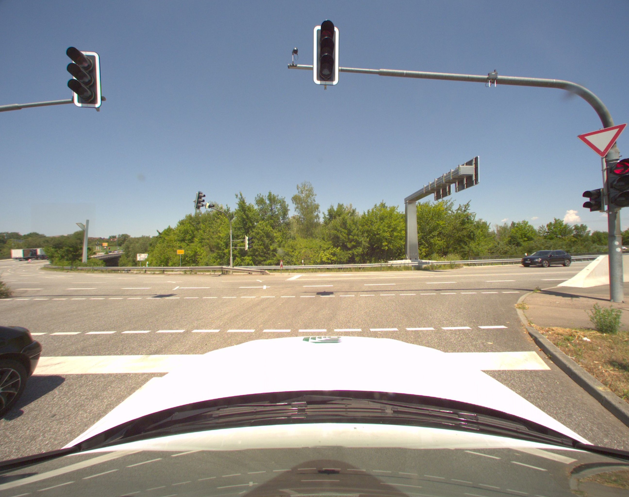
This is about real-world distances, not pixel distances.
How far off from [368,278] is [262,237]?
62.9ft

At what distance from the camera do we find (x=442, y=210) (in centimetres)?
3054

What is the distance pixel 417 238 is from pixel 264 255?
18.3m

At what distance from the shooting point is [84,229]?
36021 mm

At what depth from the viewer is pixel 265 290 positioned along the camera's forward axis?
10.2m

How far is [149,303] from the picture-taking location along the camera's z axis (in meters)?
7.41

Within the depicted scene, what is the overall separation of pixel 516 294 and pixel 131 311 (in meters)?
11.4

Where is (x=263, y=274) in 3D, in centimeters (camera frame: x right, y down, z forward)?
(-480, 239, 2047)

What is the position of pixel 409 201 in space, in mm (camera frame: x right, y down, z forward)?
(10265, -5065, 26552)

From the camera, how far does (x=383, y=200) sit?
29.5 meters

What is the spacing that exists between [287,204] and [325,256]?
39.9 ft

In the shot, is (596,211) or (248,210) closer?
(596,211)

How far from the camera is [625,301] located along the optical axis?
585 cm

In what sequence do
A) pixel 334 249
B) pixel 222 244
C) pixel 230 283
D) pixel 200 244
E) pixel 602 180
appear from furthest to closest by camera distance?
pixel 200 244 → pixel 222 244 → pixel 334 249 → pixel 230 283 → pixel 602 180

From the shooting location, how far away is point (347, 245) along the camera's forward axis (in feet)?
87.7

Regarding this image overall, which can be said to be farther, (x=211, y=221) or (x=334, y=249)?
(x=211, y=221)

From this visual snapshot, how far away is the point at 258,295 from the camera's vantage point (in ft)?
28.6

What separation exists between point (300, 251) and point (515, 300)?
24557mm

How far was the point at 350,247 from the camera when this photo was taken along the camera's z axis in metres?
26.7

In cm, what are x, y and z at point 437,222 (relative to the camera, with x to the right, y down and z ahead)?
(1564, -315, 3103)

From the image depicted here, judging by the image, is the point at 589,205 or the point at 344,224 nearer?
the point at 589,205

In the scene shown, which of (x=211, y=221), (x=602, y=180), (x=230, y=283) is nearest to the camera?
(x=602, y=180)

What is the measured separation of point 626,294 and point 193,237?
4552 centimetres
